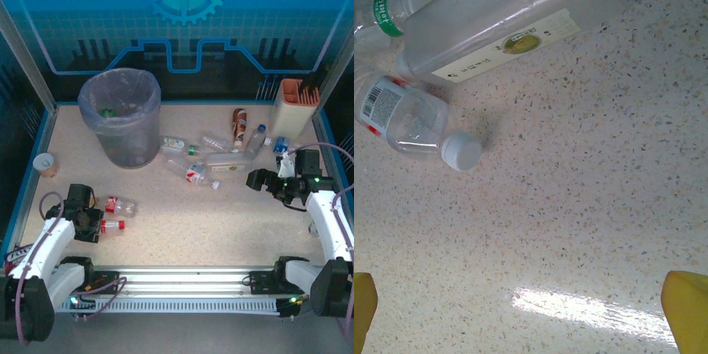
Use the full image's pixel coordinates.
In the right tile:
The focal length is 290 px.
**Question:** Is the surface at [457, 334] further away from the camera than the white-capped bottle near [405, 121]? (yes/no)
**Answer:** Yes.

**Question:** More than 0.1 m between the camera and the surface at [606, 264]? (yes/no)
**Answer:** Yes.

**Question:** Tell me the distance from the viewpoint to the surface at [413, 317]. [m]
**Answer:** 0.33

**Question:** Going by depth from the camera, is the surface at [666, 292] the nearer one relative to the surface at [501, 283]? (yes/no)
**Answer:** Yes.

**Question:** Is the separation between the surface at [703, 83] and the camera under 0.1 m? (yes/no)
**Answer:** No.

